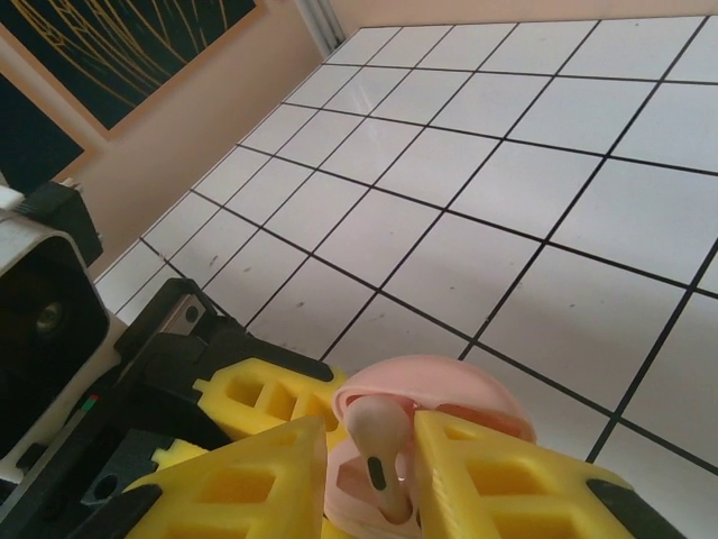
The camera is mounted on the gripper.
Prompt: For this photo, is the surface at (631, 67) or the pale pink earbud @ (376, 441) closer to the camera?
Response: pale pink earbud @ (376, 441)

Prompt: Range to the surface at (390, 192) (inches)? Roughly is fine. Number only.
Response: 18

Prompt: Length of the straight line joining the pale pink earbud @ (376, 441) and the surface at (390, 192) (inches)? Roughly is fine. Number only.
Response: 15

Prompt: What's the range from the camera to the surface at (410, 35) (inches)? Roughly is fine. Number only.
Response: 26

Prompt: In this picture, how far from the camera is the surface at (172, 92) (inches)? Roughly is fine. Number only.
Response: 26

Prompt: Of the surface at (193, 118) and the surface at (339, 437), which one is farther from the camera?
Response: surface at (193, 118)

Prompt: Looking at this photo, what's the depth of the surface at (394, 104) (inches)? Roughly is fine. Number only.
Response: 22

Prompt: Next, the distance between the surface at (193, 118) and the surface at (631, 67). Report lengths in inches. Roughly is fine. Number only.
Response: 23

